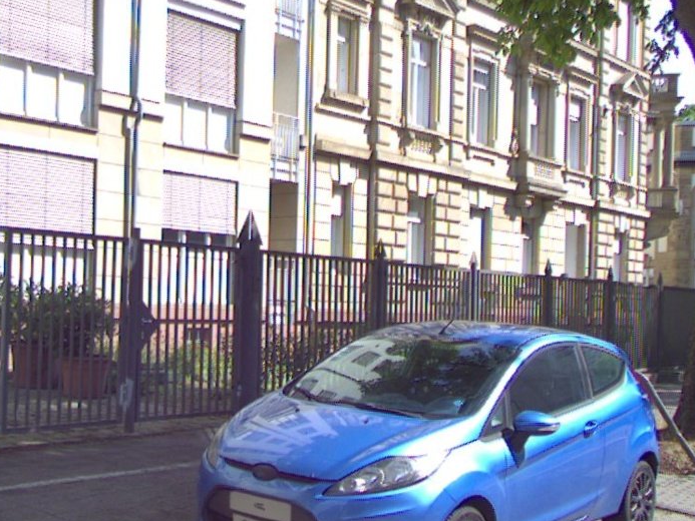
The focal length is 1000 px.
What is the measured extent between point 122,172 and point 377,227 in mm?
7915

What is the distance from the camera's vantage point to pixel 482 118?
29.1 m

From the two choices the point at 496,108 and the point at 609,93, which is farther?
the point at 609,93

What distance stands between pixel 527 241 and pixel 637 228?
6.69 meters

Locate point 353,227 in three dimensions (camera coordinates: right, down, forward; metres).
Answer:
(0.08, -0.72, 23.41)

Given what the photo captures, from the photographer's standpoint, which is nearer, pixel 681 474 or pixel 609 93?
pixel 681 474

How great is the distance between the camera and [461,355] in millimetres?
7312

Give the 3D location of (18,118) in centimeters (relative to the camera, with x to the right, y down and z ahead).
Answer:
(-535, -226, 1570)

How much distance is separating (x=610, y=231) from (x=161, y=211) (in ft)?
65.3

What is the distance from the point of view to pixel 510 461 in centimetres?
580

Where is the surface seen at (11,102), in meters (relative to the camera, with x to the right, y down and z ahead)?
(-5.51, -2.53, 15.85)

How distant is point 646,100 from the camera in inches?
1455

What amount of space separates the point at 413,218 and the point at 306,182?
4425 millimetres

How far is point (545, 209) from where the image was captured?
102 ft

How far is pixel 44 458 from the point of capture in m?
8.04

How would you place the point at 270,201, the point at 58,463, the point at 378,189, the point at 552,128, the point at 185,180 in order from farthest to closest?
1. the point at 552,128
2. the point at 378,189
3. the point at 270,201
4. the point at 185,180
5. the point at 58,463

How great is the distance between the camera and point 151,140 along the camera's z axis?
18130 mm

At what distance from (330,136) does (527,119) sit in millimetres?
9076

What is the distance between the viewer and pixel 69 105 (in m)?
16.8

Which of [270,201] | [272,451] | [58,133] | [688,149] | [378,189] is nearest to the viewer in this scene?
[272,451]

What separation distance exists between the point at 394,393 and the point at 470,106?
22.2m

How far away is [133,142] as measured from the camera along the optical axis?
58.3 ft

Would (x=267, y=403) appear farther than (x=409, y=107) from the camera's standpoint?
No
